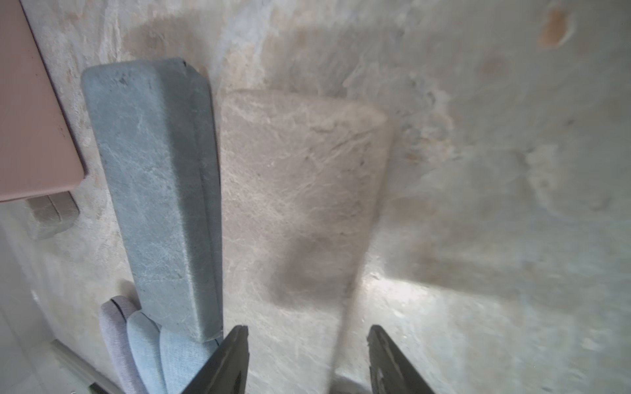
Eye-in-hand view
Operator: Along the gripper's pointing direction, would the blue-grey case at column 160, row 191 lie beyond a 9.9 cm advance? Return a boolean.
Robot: false
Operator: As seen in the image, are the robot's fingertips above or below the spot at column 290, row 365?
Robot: In the image, the robot's fingertips are above the spot at column 290, row 365.
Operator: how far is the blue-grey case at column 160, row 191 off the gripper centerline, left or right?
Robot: Close to 9 cm to the left.
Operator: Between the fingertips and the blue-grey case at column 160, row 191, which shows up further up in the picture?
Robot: The blue-grey case at column 160, row 191 is further up in the picture.
